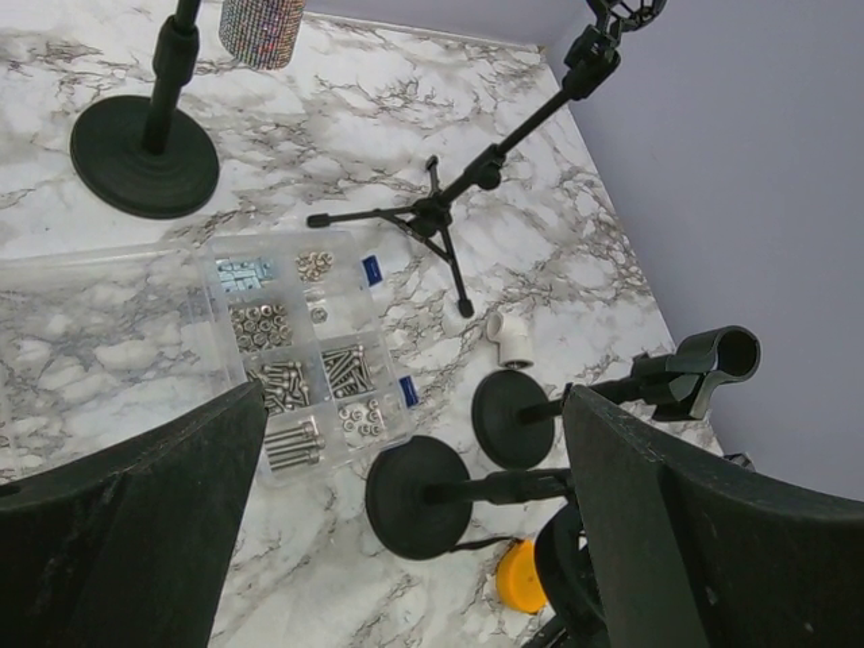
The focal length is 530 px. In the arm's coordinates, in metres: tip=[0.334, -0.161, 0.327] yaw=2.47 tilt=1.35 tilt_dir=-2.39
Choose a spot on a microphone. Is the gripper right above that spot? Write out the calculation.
Microphone: at (259, 30)
Spot straight below the gripper: (193, 504)
Gap right in the picture ≈ -0.050 m (measured in the arm's xy plane; from this camera angle, the point appears right of the landing spot)
Gap up in the picture ≈ 0.206 m
Picture right, in the arm's axes = (cos(yaw), sin(yaw)) = (cos(2.47), sin(2.47)) = (-0.783, 0.622)
Picture up, in the arm's axes = (-sin(yaw), cos(yaw)) = (-0.622, -0.783)
Move = gap right × picture right + gap up × picture up = -0.050 × (-0.783, 0.622) + 0.206 × (-0.622, -0.783) = (-0.089, -0.192) m
Goal = tip + move = (0.334, -0.161) + (-0.089, -0.192) = (0.245, -0.353) m
Distance to move = √((-0.089)² + (-0.192)²) = 0.212 m
Lined up (within 0.02 m)? 0.212 ≥ 0.02, so no
